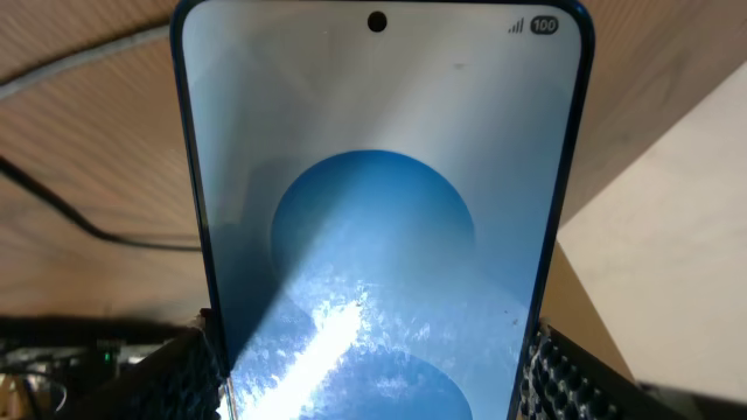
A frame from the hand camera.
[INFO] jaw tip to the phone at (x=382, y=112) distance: 0.057 meters
